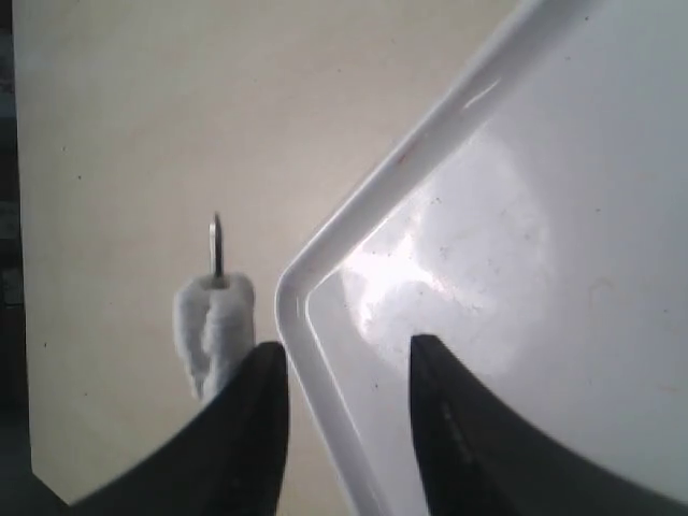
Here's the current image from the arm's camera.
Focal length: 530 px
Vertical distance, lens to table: 191 millimetres.
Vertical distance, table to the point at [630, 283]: 0 millimetres.
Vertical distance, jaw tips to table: 107 millimetres.
